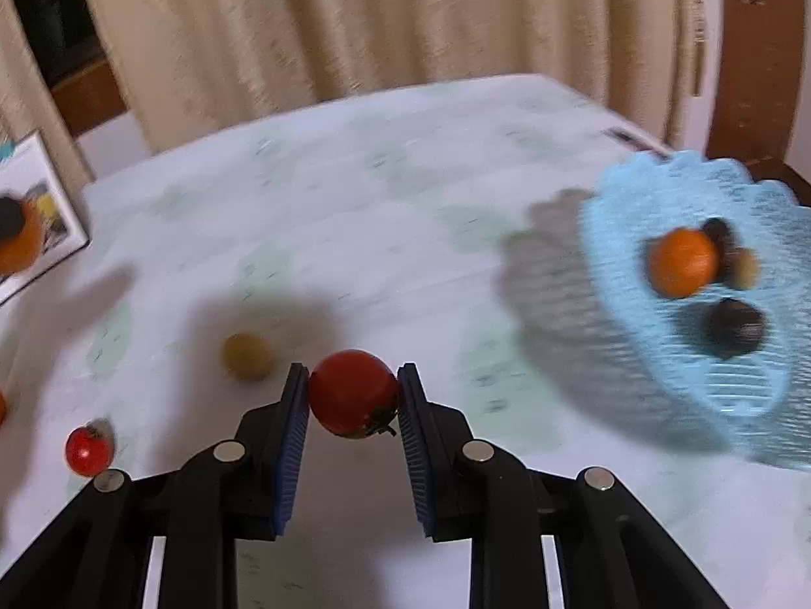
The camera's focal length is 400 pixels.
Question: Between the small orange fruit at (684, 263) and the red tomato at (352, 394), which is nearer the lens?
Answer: the red tomato

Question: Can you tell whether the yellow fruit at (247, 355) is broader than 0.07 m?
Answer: no

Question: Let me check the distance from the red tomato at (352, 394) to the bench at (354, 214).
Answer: 0.203 m

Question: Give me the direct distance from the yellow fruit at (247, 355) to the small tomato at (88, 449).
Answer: 0.105 m

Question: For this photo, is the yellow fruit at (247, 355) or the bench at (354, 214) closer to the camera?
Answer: the yellow fruit

